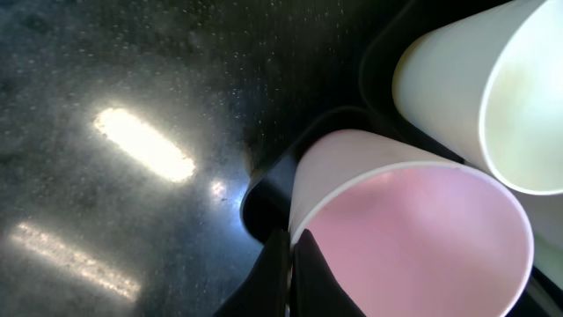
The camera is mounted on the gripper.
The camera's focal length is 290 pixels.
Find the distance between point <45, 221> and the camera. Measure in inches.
6.6 inches from the camera.
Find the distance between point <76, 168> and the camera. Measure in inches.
I'd estimate 6.4 inches.
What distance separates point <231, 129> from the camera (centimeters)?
The camera is 17.1 centimeters from point <231, 129>.
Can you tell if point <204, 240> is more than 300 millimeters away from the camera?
Nope.
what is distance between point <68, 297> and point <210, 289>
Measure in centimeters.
It comes to 9.1 centimeters.
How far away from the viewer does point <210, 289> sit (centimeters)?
20.1 centimeters or so.
